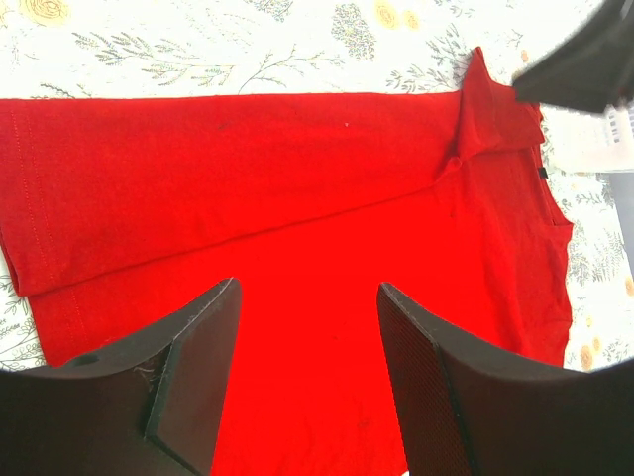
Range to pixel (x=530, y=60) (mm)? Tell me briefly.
Looking through the camera, pixel (x=530, y=60) is about 579 millimeters away.
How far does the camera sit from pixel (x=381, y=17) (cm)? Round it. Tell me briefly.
Pixel (x=381, y=17) appears at a camera distance of 41 centimeters.
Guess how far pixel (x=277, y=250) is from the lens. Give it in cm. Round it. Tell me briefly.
From the lens, pixel (x=277, y=250) is about 30 centimeters away.
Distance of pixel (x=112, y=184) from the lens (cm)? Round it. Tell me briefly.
Pixel (x=112, y=184) sits 24 centimeters from the camera.
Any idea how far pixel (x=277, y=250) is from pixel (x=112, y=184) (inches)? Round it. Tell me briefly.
The vector from pixel (x=277, y=250) to pixel (x=112, y=184) has a length of 5 inches.
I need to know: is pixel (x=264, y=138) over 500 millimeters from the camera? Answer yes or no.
no
